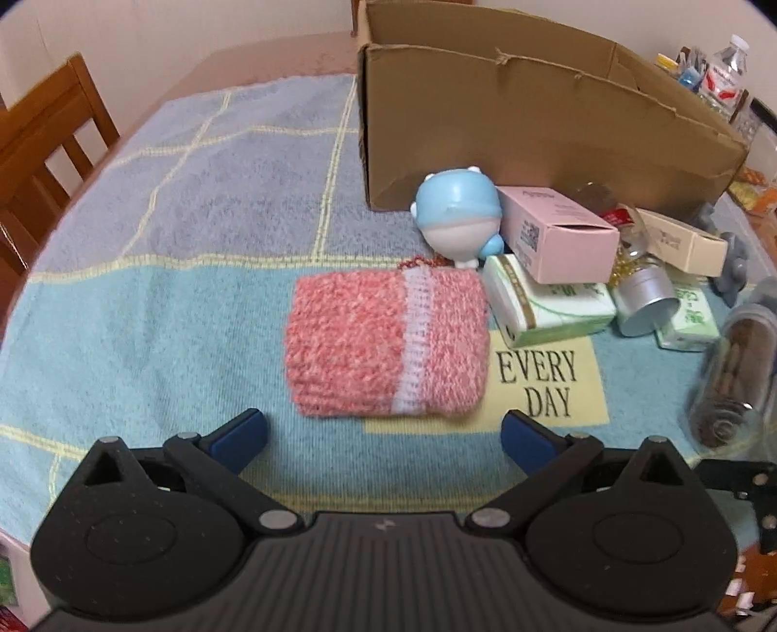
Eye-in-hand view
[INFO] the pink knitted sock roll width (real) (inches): 3.0
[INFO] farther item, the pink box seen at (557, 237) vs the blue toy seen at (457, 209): blue toy
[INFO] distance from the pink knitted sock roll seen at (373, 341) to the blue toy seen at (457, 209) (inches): 3.1
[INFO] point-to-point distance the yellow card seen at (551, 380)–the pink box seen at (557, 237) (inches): 2.7
